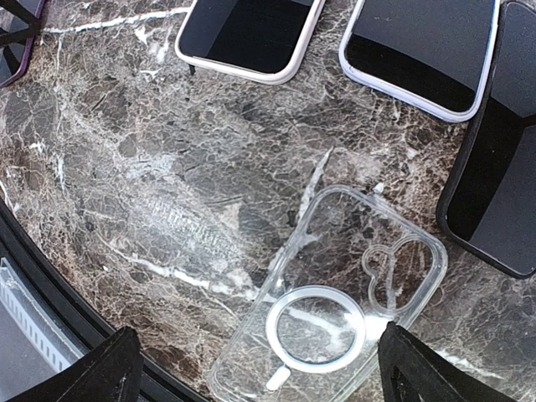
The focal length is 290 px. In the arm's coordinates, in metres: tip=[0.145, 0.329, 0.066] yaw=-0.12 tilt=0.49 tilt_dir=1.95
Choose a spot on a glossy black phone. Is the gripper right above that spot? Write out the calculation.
Glossy black phone: pixel (487, 208)
Spot straight below the gripper: (287, 296)
Offset right in the picture: about 0.101 m
Offset up in the picture: about 0.047 m
Picture right, in the arm's axes = (cos(yaw), sin(yaw)) = (cos(-0.12), sin(-0.12)) = (0.993, -0.120)
Picture up, in the arm's axes = (-sin(yaw), cos(yaw)) = (0.120, 0.993)
Move = offset right * picture right + offset up * picture up = 0.101 * (0.993, -0.120) + 0.047 * (0.120, 0.993) = (0.106, 0.035) m
Target = tip + move = (0.145, 0.329) + (0.106, 0.035) = (0.251, 0.364) m
Distance to move = sqrt(0.106^2 + 0.035^2) = 0.112 m
Lined up (within 0.02 m)? 0.112 >= 0.02, so no
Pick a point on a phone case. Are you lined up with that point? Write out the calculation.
Phone case: pixel (356, 268)
Spot straight below the gripper: (287, 296)
Offset right in the picture: about 0.035 m
Offset up in the picture: about 0.016 m
Picture right, in the arm's axes = (cos(yaw), sin(yaw)) = (cos(-0.12), sin(-0.12)) = (0.993, -0.120)
Picture up, in the arm's axes = (-sin(yaw), cos(yaw)) = (0.120, 0.993)
Move = offset right * picture right + offset up * picture up = 0.035 * (0.993, -0.120) + 0.016 * (0.120, 0.993) = (0.037, 0.012) m
Target = tip + move = (0.145, 0.329) + (0.037, 0.012) = (0.182, 0.341) m
Distance to move = sqrt(0.037^2 + 0.012^2) = 0.039 m
Lined up (within 0.02 m)? 0.039 >= 0.02, so no
